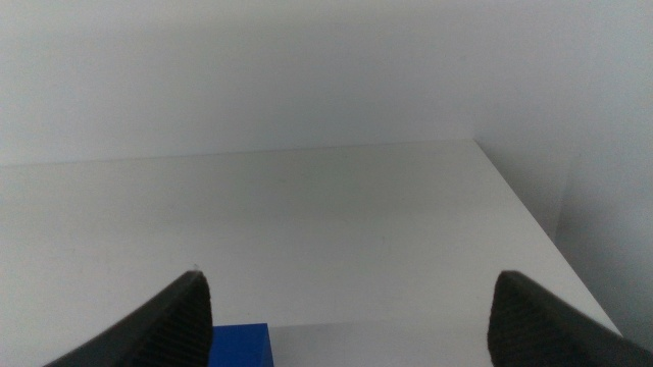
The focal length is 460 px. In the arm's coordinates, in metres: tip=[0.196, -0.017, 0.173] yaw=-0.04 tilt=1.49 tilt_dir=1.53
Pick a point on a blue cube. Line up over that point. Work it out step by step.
Blue cube: pixel (240, 347)
Spot straight below the gripper: below the picture
Offset right in the picture: about -0.064 m
Offset up in the picture: about 0.114 m
Picture right, in the arm's axes = (cos(yaw), sin(yaw)) = (cos(-0.04), sin(-0.04)) = (0.999, -0.040)
Picture up, in the arm's axes = (-sin(yaw), cos(yaw)) = (0.040, 0.999)
Move = offset right * picture right + offset up * picture up = -0.064 * (0.999, -0.040) + 0.114 * (0.040, 0.999) = (-0.059, 0.116) m
Target = tip + move = (0.196, -0.017) + (-0.059, 0.116) = (0.137, 0.099) m
Distance to move = sqrt((-0.059)^2 + 0.116^2) = 0.130 m
Lined up already (within 0.02 m)? 0.130 >= 0.02, so no
